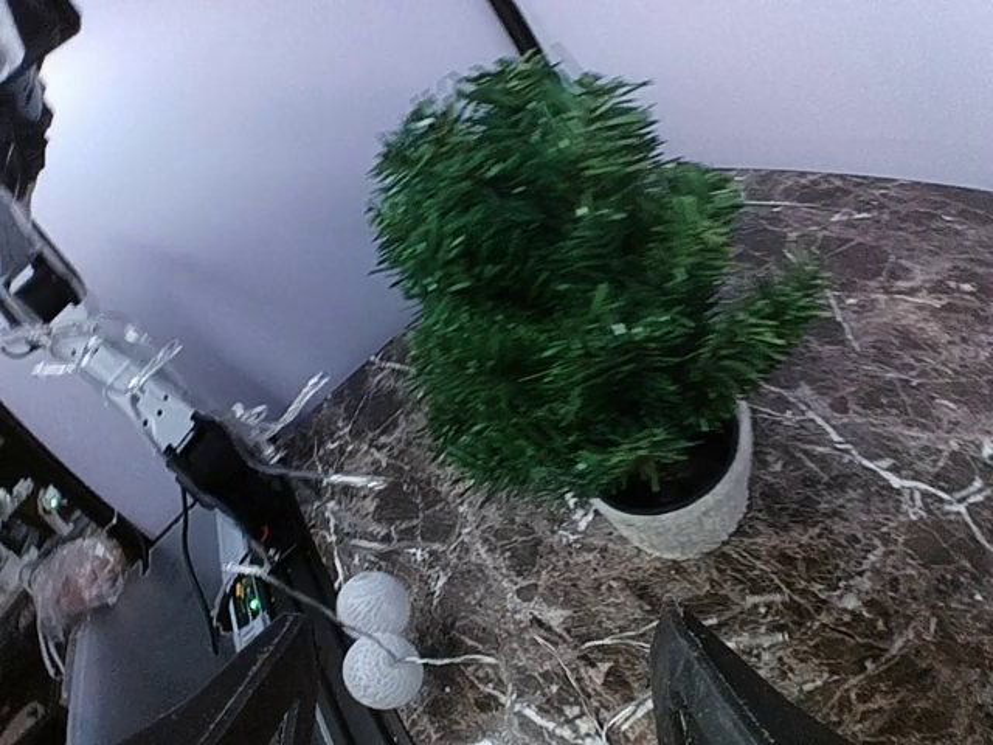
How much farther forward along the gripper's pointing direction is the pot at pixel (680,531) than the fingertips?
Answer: around 14.7 centimetres
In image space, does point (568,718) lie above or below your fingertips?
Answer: below
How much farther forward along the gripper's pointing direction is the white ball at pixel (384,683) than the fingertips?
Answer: around 11.0 centimetres
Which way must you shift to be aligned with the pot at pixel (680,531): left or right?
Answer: right
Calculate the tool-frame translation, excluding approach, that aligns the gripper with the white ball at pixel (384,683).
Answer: left 6.0 centimetres, then down 20.3 centimetres
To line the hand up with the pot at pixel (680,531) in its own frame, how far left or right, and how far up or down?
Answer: right 10.9 centimetres, then down 10.9 centimetres
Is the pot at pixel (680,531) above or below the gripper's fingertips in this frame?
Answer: above
